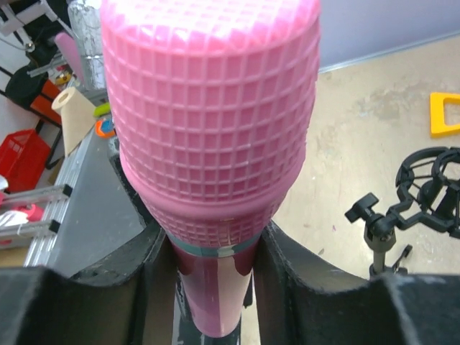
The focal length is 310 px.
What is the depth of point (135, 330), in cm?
6.2
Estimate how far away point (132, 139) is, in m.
0.069
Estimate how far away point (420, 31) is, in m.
0.700
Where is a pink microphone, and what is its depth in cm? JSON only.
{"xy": [212, 60], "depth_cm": 5.3}
